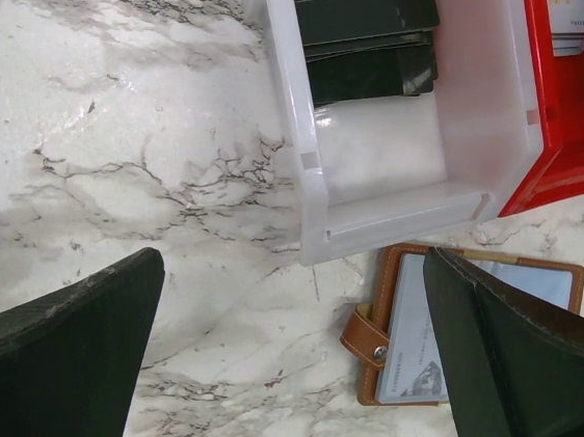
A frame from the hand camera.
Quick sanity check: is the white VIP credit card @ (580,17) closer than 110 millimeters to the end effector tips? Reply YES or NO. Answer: NO
